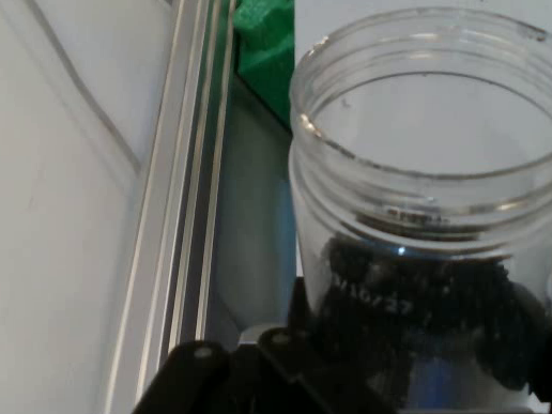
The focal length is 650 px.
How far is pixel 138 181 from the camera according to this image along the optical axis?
640mm

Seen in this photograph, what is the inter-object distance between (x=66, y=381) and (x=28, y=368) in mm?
36

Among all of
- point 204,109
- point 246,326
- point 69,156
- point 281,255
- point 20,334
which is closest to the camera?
point 20,334

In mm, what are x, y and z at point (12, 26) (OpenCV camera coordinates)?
(-233, -160, 580)

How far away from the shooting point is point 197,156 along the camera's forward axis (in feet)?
1.998

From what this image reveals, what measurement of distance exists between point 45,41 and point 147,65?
0.141 meters

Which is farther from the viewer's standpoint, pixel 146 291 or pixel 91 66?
pixel 91 66

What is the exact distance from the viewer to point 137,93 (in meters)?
0.703

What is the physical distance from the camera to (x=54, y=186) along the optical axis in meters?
0.566

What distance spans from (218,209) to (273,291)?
8.86 inches

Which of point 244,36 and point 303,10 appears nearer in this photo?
point 303,10

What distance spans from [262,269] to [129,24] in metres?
0.327

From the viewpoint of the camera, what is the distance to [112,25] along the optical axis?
70.3 centimetres

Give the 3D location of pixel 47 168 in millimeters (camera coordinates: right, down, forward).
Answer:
(-197, -33, 566)

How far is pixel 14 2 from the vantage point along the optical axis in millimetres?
590

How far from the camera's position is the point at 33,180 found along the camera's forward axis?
21.65 inches

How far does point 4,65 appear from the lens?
560mm

